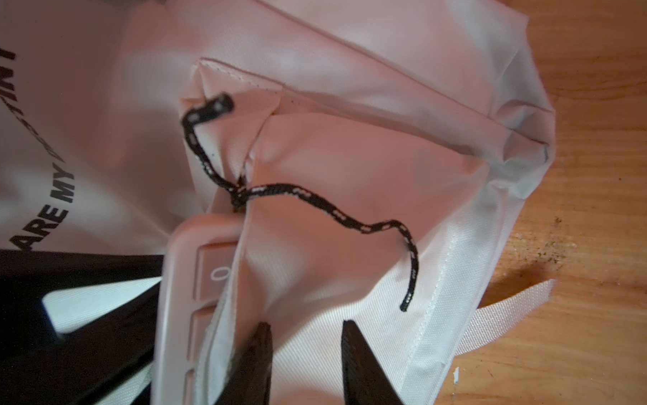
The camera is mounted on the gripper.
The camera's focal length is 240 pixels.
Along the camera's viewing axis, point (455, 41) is 14 cm out.
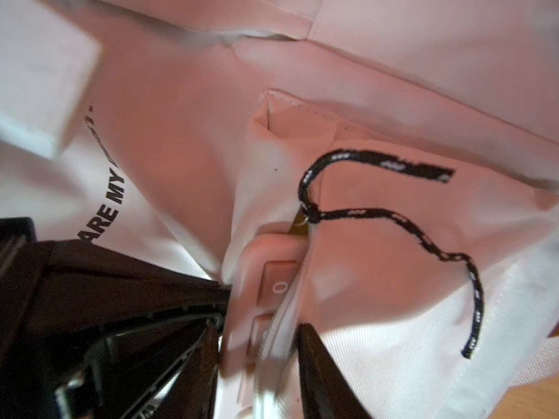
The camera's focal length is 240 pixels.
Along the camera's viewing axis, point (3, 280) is 7 cm out.
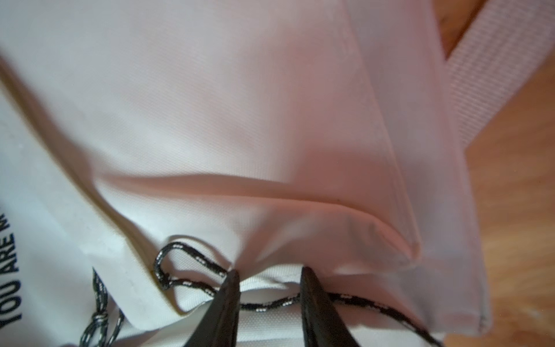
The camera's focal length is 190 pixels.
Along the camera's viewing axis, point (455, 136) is 8 cm out.
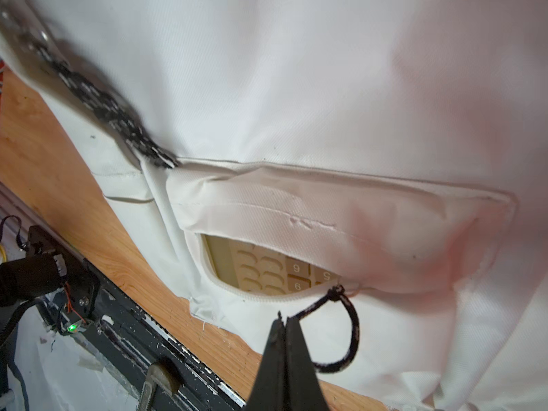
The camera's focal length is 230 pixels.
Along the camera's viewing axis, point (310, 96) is 12 cm out.
